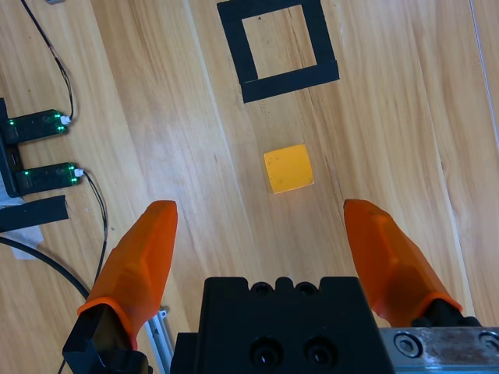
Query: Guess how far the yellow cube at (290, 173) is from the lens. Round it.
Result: 0.28 metres
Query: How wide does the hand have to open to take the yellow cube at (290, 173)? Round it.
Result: 0.04 metres
